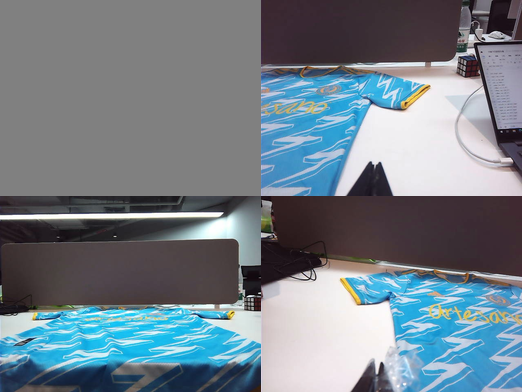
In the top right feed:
[request] Estimate how far the open laptop located at column 501, row 89 sits to the left or right of the gripper tips.
[reply] 0.204 meters right.
